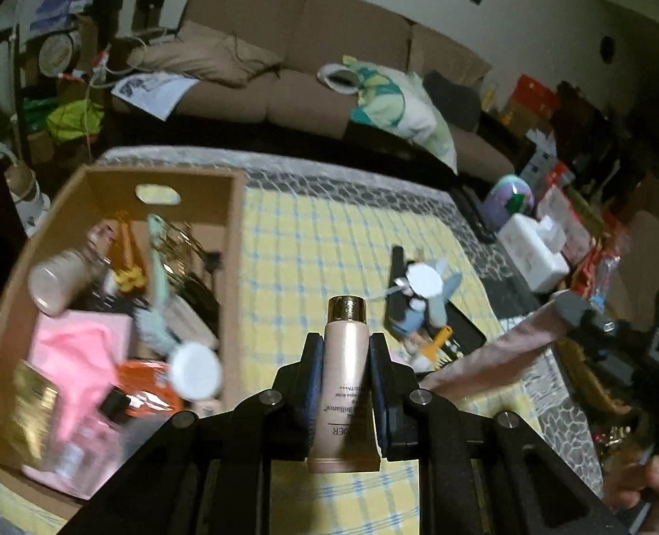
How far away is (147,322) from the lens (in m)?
0.222

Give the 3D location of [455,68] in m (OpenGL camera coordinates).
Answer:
(0.695, 1.131, -1.226)

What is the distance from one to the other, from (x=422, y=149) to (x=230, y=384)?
3.507 ft

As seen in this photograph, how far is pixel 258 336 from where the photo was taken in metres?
0.295

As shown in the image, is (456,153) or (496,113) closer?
(456,153)

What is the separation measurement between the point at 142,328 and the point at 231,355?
106 millimetres

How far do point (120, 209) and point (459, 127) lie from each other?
1.611 meters

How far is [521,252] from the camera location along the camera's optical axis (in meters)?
0.513

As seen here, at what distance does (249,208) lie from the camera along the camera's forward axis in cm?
42.1

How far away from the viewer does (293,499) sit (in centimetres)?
19.3

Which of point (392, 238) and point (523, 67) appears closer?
point (392, 238)

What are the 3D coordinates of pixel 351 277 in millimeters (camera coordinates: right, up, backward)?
(31, -13, -392)

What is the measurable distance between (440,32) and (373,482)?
197.5cm

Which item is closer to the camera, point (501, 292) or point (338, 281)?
point (338, 281)

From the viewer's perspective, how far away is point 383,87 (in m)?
0.926

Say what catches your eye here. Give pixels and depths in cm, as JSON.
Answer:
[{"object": "cardboard box", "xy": [234, 248], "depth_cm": 24.5}, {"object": "pink gold-capped cosmetic bottle", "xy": [344, 384], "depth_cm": 10.2}]

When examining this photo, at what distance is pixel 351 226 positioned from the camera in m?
0.465

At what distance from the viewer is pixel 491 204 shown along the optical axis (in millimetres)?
658
